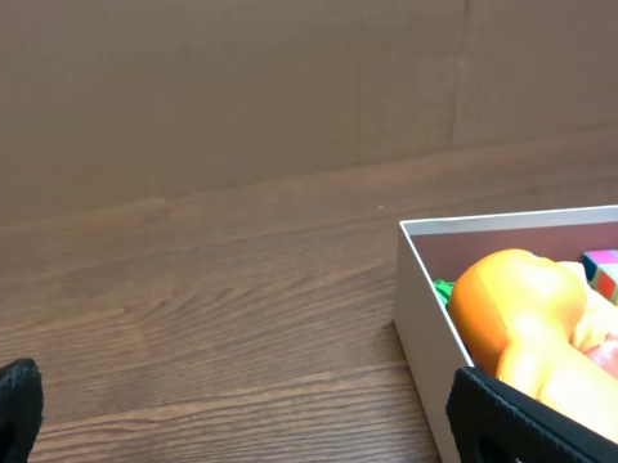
How far forward along the gripper's pointing direction does the orange toy sit relative to the gripper's fingertips?
Answer:
0.11 metres
From the jaws, how far left or right is the orange toy?
Answer:
Right: 0.15 metres
